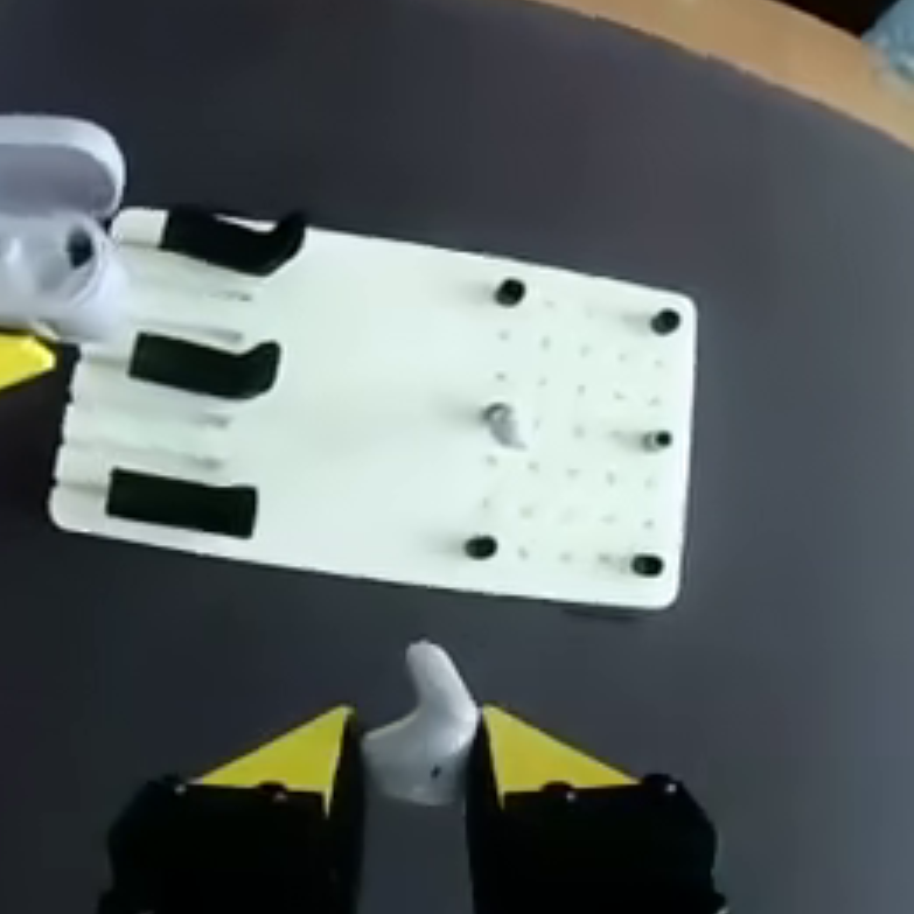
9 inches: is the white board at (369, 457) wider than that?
Nope

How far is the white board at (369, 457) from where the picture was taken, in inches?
Approximately 13.0 inches

